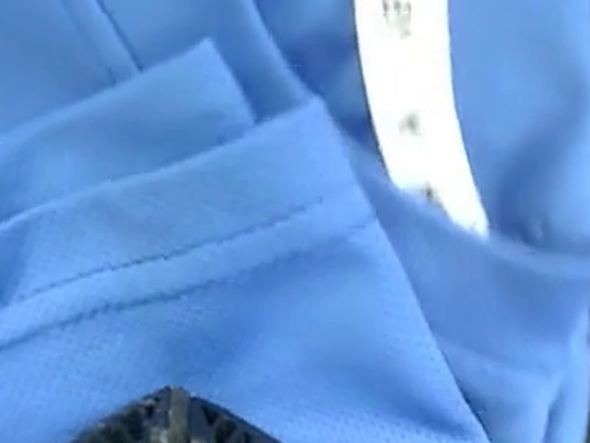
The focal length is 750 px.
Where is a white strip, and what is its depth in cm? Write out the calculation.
Location: (408, 73)
Edge pixels: (363, 78), (450, 67)
Apparent size = sqrt((450 - 363)^2 + (78 - 67)^2) = 88 px
Actual size: about 1.4 cm
Depth = focal length * actual size / apparent size = 750 * 1.4 / 88 = 11.9 cm
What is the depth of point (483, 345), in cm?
12.5
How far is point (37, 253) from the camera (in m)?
0.12
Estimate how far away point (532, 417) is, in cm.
12.5
